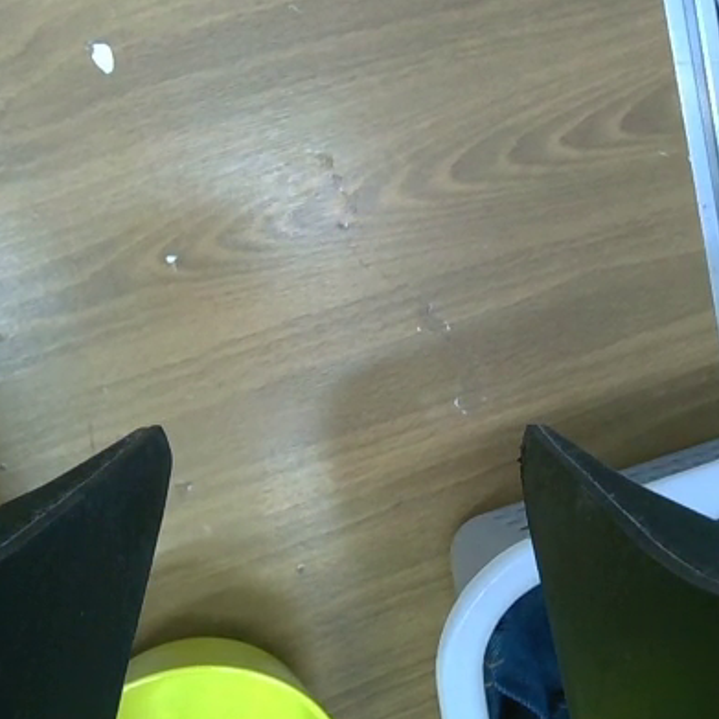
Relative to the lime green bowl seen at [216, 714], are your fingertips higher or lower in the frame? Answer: In the frame, the fingertips appear higher than the lime green bowl seen at [216, 714].
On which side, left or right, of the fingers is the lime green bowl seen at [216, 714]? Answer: The answer is left.
